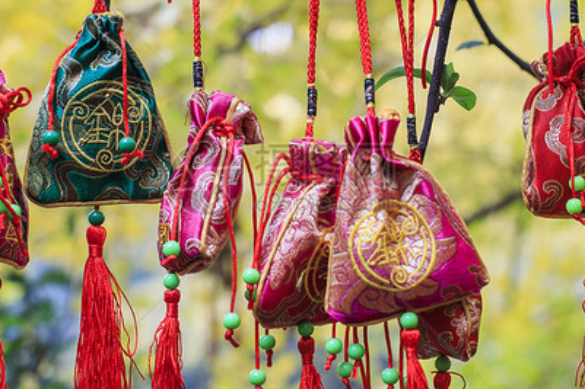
**How much is the width of the teal silk pouch at (98,126), in centimeters?**
6.6 cm.

**real length of the purple silk pouch at (394,235), in centimeters?**
9.5 cm.

**what length is the teal silk pouch at (98,126)
Report lengths in centimeters.**
9.7 cm.

**What is the distance between the camera and the purple silk pouch at (394,235), in centimeters?**
65.7 cm.

**dist the purple silk pouch at (394,235) to the long red tassel at (101,341), in centimeters?**
16.5 cm.

